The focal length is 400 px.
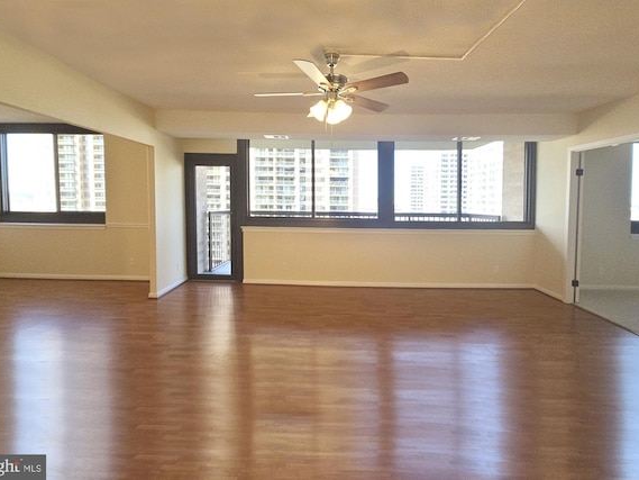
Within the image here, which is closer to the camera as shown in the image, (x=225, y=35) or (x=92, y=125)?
(x=225, y=35)

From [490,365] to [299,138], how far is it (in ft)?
14.0

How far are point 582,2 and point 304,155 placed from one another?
4.80 meters

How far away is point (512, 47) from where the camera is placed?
305cm

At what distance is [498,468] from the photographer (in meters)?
2.16

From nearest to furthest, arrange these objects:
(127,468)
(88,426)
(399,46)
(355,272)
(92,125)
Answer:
(127,468) → (88,426) → (399,46) → (92,125) → (355,272)

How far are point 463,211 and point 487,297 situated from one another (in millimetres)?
1535

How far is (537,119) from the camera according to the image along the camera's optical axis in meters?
5.40

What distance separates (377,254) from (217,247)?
295 centimetres

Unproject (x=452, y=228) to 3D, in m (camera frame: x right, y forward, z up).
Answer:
(2.23, 6.59, 0.19)

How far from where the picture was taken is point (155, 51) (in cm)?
327

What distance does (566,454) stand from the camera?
88.6 inches

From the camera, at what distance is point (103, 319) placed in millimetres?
4827

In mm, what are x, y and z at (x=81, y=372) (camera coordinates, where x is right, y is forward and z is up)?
(-1995, 3359, -1111)

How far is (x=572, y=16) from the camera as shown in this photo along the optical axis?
2506 millimetres

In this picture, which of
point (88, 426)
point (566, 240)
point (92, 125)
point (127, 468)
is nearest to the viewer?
point (127, 468)

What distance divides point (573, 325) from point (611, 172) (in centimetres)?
304

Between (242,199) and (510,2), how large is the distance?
5.17 m

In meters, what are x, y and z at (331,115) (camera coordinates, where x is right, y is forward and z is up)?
(0.10, 3.21, 1.01)

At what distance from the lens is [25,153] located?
712cm

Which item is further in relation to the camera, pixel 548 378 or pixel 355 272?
pixel 355 272

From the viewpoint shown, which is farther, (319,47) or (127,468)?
(319,47)

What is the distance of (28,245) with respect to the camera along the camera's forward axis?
707cm
